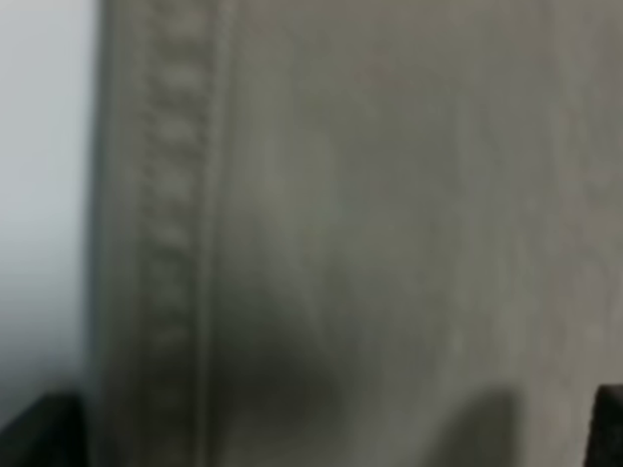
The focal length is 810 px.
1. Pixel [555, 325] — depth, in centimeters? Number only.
13.2
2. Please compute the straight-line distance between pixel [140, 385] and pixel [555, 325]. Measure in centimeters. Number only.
6.7
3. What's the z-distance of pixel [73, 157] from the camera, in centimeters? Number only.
10.4
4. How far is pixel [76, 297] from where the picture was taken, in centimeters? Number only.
10.8
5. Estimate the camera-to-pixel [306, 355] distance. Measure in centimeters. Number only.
11.5
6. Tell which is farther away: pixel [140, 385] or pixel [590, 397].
pixel [590, 397]
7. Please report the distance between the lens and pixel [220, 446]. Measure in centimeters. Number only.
11.6
